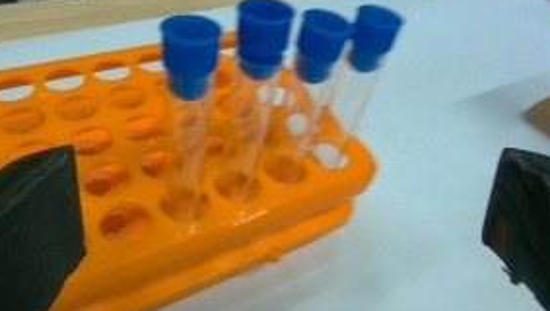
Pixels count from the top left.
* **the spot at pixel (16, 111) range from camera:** 0.172 m
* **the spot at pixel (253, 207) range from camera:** 0.160 m
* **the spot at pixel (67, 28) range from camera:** 0.336 m
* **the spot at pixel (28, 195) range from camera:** 0.065 m
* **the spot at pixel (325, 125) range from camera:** 0.173 m
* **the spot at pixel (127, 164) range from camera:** 0.162 m
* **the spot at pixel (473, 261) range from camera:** 0.222 m
